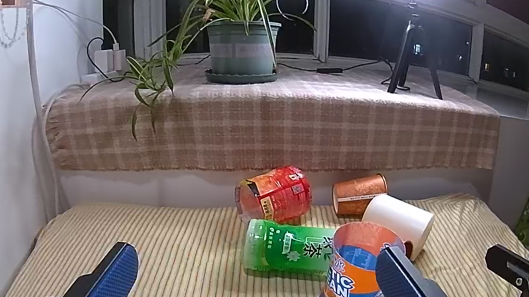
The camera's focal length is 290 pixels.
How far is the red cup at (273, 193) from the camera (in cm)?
43.3
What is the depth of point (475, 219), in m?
0.41
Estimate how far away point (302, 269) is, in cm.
32.7
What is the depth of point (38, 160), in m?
0.42
